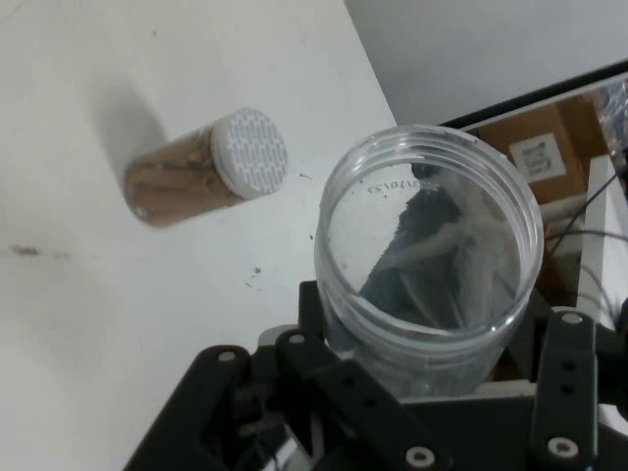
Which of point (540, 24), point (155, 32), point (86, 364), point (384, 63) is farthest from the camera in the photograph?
point (384, 63)

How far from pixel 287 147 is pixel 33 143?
0.947 feet

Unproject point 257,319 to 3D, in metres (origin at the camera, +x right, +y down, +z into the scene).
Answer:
(-0.054, 0.080, 0.561)

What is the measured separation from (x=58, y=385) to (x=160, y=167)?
0.168m

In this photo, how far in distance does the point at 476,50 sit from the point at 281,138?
77.5 cm

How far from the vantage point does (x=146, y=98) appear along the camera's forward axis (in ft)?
1.676

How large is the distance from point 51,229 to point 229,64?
0.269 meters

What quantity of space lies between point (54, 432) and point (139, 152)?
0.224 meters

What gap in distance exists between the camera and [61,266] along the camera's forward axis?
16.52 inches

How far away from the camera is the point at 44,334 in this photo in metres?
0.400

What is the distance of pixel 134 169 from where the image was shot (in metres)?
0.470

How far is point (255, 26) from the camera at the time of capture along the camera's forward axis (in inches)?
25.66

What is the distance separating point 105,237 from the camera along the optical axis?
45.2 cm

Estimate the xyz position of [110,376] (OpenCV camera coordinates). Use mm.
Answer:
(-147, 102, 431)

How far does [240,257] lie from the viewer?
56.1 centimetres

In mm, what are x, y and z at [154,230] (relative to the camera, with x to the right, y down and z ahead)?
(-132, -4, 488)

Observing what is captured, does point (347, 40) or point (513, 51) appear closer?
point (347, 40)

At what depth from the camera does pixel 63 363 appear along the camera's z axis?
1.332 feet

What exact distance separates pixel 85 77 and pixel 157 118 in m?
0.068

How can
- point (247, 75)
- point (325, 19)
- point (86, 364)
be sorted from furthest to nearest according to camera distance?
point (325, 19)
point (247, 75)
point (86, 364)

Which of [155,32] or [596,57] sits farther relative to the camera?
[596,57]

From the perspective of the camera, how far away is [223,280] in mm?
537

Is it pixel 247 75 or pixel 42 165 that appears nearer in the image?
pixel 42 165
